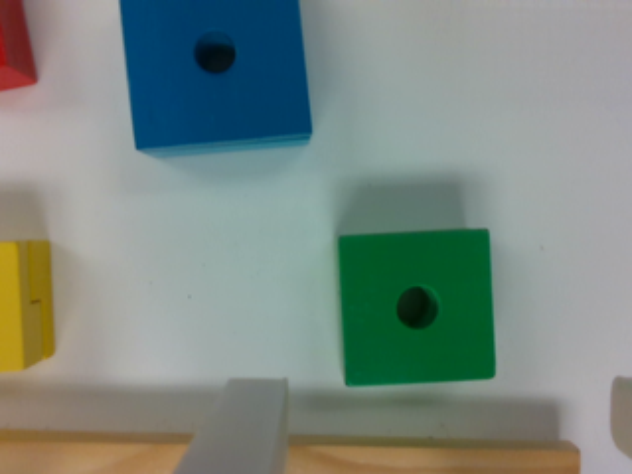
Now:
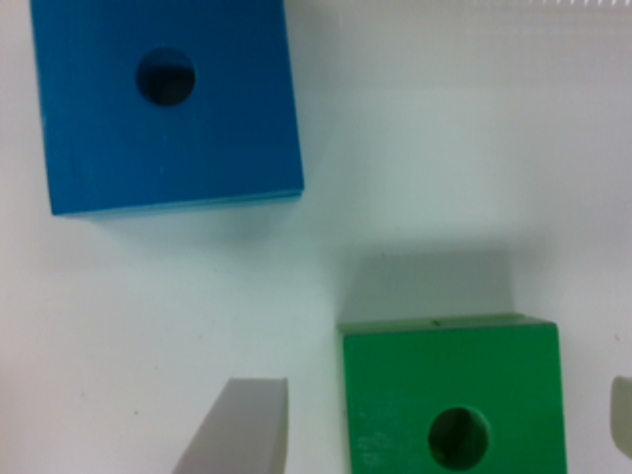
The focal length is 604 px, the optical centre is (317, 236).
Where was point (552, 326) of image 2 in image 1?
[485, 231]
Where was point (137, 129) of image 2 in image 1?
[195, 89]
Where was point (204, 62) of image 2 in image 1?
[242, 41]
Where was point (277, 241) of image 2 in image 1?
[292, 175]
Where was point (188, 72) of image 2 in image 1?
[230, 48]
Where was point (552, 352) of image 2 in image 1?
[484, 249]
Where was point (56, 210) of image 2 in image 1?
[139, 145]
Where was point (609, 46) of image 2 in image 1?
[542, 30]
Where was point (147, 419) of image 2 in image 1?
[198, 302]
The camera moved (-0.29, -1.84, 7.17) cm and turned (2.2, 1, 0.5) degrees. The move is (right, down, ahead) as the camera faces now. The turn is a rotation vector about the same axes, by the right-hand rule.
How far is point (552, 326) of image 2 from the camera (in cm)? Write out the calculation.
Match in image 1: (485, 231)
Lens distortion: small
Corrected for the turn = (485, 231) rotated by (-2.2, -1, -0.5) degrees = (474, 253)
Disparity in x = 474 − 552 = -78 px
Pixels from centre = 474 − 317 = 157 px
Depth = (focal length × move right − pixels from centre × move ahead) ÷ disparity = (604 × (-0.29) − 157 × 7.17) ÷ (-78) = (-175.16 − 1125.69) ÷ (-78) = -1300.85 ÷ (-78) = 16.7 cm
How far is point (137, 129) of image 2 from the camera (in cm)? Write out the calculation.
Match in image 1: (195, 89)
Lens distortion: small
Corrected for the turn = (195, 89) rotated by (-2.2, -1, -0.5) degrees = (184, 114)
Disparity in x = 184 − 137 = 47 px
Pixels from centre = 184 − 317 = -133 px
Depth = (focal length × move right − pixels from centre × move ahead) ÷ disparity = (604 × (-0.29) − (-133) × 7.17) ÷ 47 = (-175.16 − (-953.61)) ÷ 47 = 778.45 ÷ 47 = 16.6 cm
